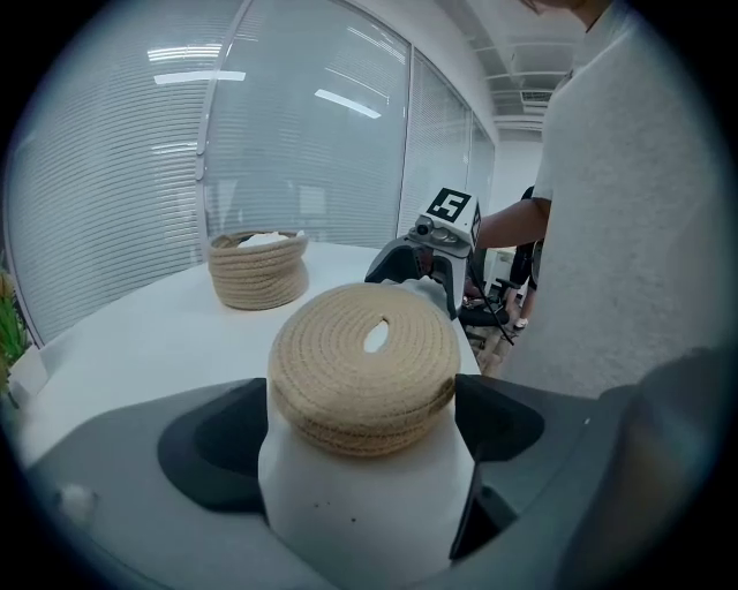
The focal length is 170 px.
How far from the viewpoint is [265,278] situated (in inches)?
7.25

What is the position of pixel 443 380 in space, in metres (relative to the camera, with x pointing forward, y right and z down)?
(0.104, 0.049, 0.058)

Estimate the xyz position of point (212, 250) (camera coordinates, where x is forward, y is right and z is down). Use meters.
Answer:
(0.157, -0.181, -0.050)

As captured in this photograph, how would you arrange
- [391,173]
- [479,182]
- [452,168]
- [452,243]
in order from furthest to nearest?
[479,182]
[452,168]
[391,173]
[452,243]

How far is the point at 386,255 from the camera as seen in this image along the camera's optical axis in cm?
28.1

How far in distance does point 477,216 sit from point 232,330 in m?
0.35

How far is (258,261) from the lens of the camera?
0.561 feet

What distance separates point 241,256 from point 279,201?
659 mm

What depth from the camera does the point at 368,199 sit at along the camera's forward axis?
37.05 inches

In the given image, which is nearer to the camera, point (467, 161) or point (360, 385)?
point (360, 385)

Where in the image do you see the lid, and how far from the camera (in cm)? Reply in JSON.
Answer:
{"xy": [362, 362], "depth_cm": 11.2}

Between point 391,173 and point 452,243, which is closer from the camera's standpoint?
point 452,243

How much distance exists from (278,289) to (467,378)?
0.710ft

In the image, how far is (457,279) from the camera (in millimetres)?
214

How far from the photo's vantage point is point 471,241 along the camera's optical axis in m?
0.22

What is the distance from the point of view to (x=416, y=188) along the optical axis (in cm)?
115.5

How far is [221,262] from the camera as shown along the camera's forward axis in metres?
0.16

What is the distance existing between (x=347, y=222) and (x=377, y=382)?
3.082ft
